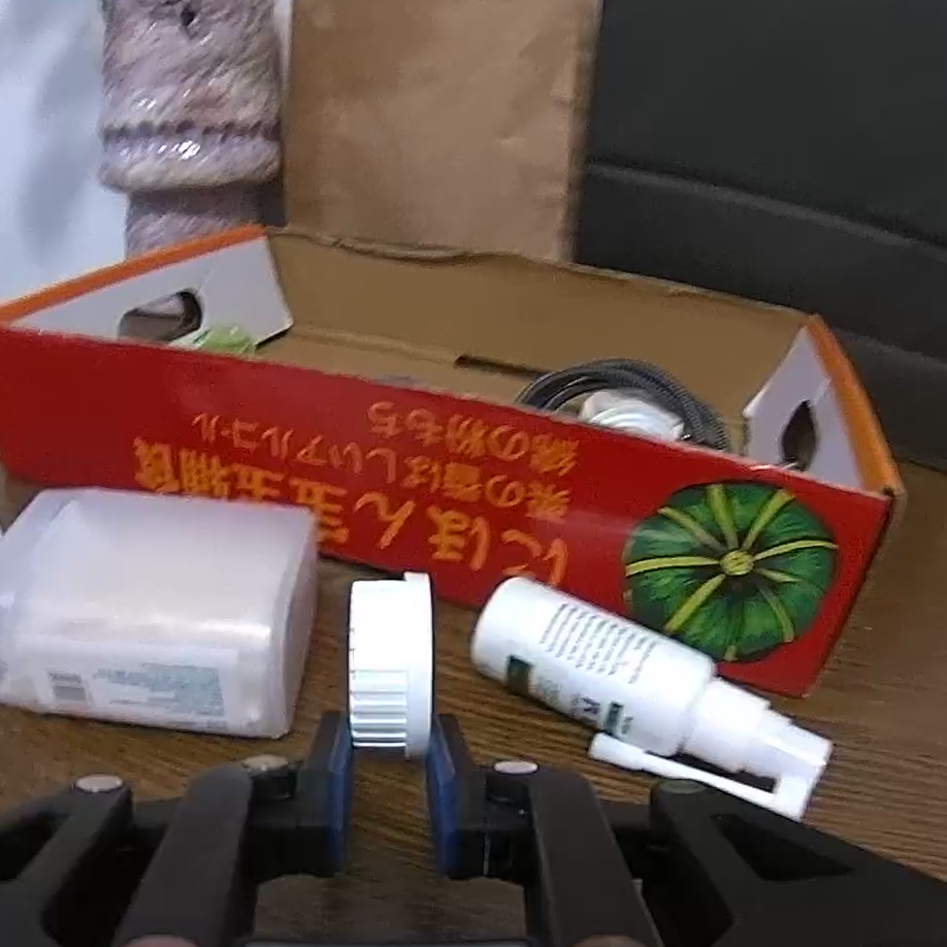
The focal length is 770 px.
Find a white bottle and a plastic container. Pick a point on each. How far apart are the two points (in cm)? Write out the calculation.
White bottle: pixel (653, 696), depth ≈ 17.7 cm
Plastic container: pixel (120, 608), depth ≈ 17.3 cm
Offset across the image ≈ 13.0 cm
Depth offset = 17.7 − 17.3 = 0.4 cm
Distance = √(offset across the image² + depth offset²) = √(13.0² + 0.4²) = 13.0 cm
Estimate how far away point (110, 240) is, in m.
0.636
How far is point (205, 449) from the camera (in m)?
0.249
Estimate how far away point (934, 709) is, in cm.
20.3
